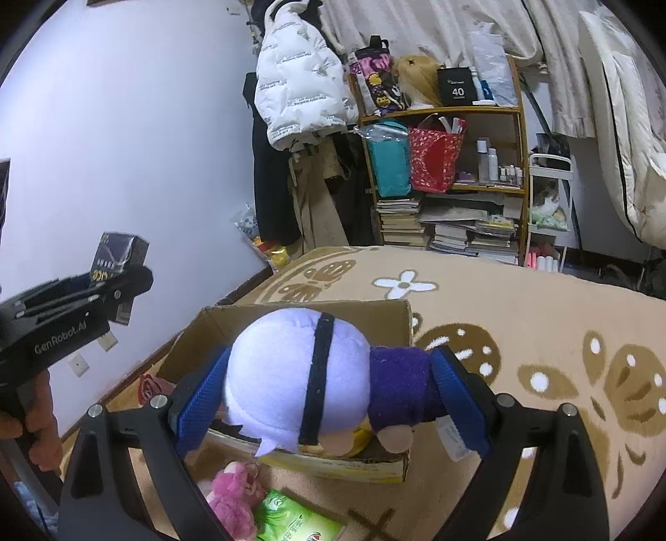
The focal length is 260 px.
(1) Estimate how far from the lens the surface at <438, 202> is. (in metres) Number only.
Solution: 1.059
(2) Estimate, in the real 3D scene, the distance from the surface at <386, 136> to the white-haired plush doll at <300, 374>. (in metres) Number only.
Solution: 1.044
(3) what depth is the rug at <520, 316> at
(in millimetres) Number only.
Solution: 303
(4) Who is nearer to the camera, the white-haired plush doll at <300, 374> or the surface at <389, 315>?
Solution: white-haired plush doll at <300, 374>
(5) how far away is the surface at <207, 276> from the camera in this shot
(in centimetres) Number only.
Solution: 117.6
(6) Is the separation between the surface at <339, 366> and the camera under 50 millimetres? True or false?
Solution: False.
